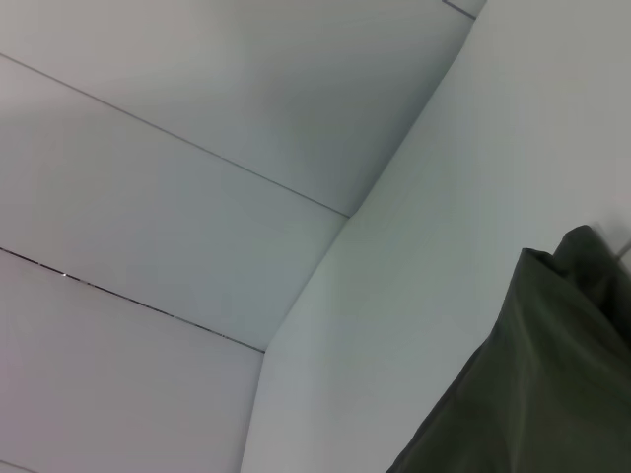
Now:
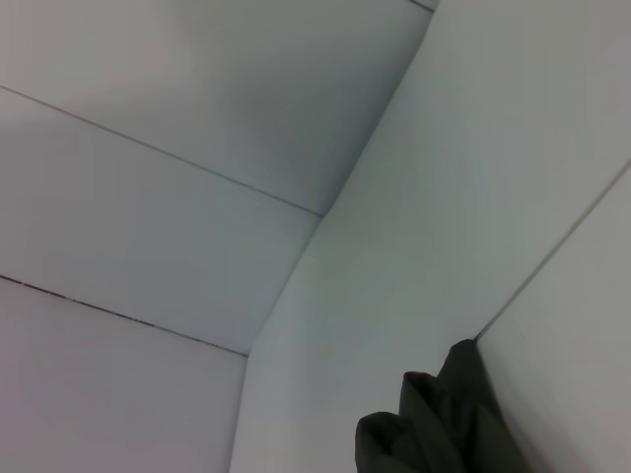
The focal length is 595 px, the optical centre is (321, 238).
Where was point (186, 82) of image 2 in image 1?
[221, 75]
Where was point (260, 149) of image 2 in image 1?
[290, 146]
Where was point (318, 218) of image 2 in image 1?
[345, 218]
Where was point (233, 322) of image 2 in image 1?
[251, 317]
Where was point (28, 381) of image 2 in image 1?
[46, 365]
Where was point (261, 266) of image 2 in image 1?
[283, 263]
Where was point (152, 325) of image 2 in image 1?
[170, 315]
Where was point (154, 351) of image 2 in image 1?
[171, 341]
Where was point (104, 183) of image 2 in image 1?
[132, 172]
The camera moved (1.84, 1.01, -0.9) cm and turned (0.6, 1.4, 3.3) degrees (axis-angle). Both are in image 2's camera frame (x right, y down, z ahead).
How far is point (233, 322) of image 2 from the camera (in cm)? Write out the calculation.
In image 1: (251, 317)
Lens distortion: small
Without the rotation = (251, 317) rotated by (-0.6, -1.4, -3.3) degrees = (241, 328)
Shift in x = 241 - 233 = 8 px, too small to triangulate
Estimated depth ≈ 123.9 cm
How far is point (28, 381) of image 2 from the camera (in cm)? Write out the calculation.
In image 1: (46, 365)
Lens distortion: small
Without the rotation = (46, 365) rotated by (-0.6, -1.4, -3.3) degrees = (36, 389)
Shift in x = 36 - 28 = 8 px, too small to triangulate
Estimated depth ≈ 103.9 cm
